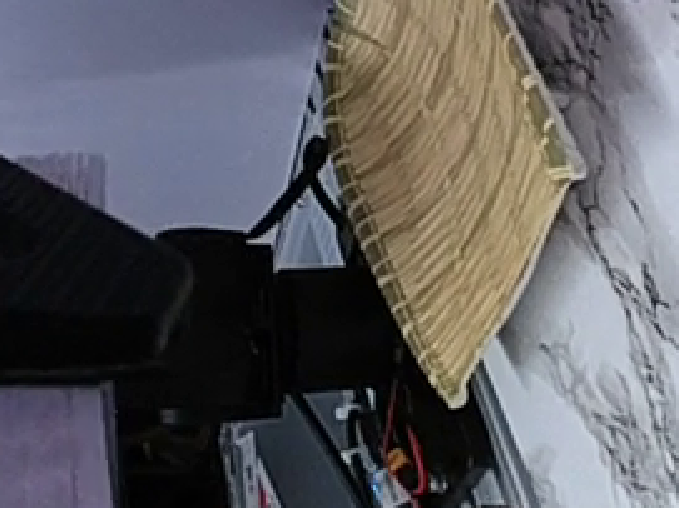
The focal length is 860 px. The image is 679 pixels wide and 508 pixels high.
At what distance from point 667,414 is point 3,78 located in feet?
1.496

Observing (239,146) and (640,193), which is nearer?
(640,193)

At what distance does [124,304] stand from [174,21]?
484mm

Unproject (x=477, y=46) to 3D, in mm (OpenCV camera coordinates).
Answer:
(55, -79, 327)

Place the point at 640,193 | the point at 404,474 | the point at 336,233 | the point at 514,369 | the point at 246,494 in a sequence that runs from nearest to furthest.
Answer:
the point at 640,193 → the point at 514,369 → the point at 404,474 → the point at 336,233 → the point at 246,494

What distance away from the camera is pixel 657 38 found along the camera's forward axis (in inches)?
9.58

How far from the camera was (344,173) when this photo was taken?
423mm

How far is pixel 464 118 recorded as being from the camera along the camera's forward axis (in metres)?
0.354

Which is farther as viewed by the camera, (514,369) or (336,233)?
(336,233)

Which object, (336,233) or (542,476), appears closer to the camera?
(542,476)

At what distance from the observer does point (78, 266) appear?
3.11 inches

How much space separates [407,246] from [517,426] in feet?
0.306

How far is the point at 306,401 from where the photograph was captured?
57.4cm

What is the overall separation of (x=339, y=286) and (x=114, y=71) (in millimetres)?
241

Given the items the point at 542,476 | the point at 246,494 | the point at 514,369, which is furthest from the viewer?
the point at 246,494

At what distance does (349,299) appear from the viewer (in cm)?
40.9

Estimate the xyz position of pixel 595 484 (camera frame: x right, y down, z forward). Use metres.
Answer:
(0.088, 0.080, 0.283)

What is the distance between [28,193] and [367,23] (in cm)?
34.8

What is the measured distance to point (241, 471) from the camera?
32.71 inches

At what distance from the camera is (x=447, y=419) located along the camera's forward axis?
0.375m

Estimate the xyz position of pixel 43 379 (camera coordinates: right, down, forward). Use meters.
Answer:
(-0.026, 0.012, 0.074)

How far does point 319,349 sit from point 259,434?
1.243 ft

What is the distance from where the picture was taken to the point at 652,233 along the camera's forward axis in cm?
25.3
